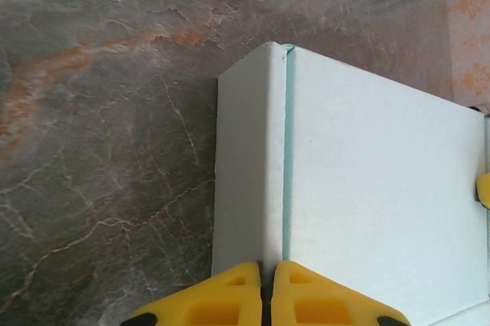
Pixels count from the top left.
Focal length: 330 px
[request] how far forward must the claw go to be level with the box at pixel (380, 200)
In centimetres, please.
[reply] 3.5 centimetres from the fingertips.
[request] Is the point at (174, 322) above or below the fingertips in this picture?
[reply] In the picture, the point at (174, 322) is below the fingertips.
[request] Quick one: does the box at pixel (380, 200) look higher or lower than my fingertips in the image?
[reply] In the image, the box at pixel (380, 200) appears higher than the fingertips.
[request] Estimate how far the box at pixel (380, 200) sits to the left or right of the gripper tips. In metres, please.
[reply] 0.043 metres to the right.
